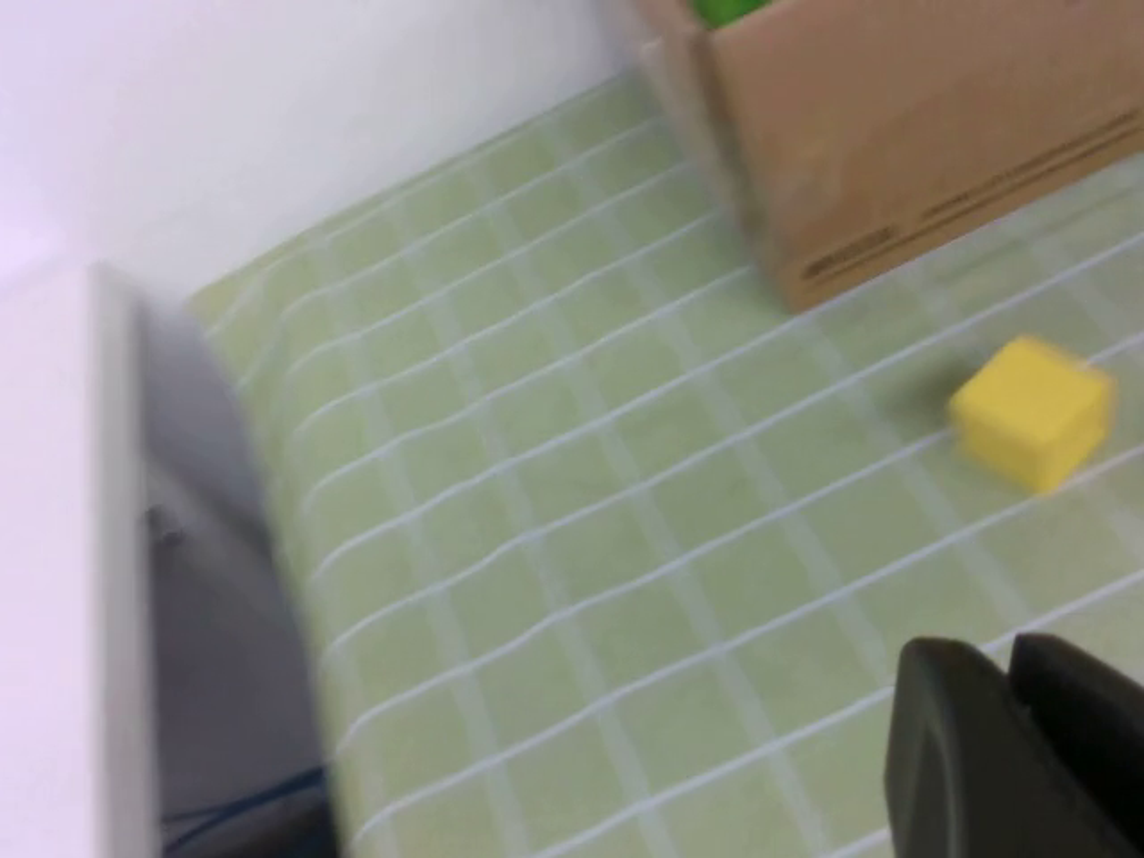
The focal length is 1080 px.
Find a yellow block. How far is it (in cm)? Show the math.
Location: (1034, 413)
Edge pixels: (983, 464), (1086, 361)
Span in the image = √((1086 − 983)² + (464 − 361)²) = 146 px
Real span ≈ 5.0 cm
Distance = focal length × real span ÷ span in the image = 1080 × 5.0 ÷ 146 = 37.0 cm
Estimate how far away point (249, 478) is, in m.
0.78
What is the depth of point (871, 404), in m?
0.44
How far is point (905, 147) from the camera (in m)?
0.41
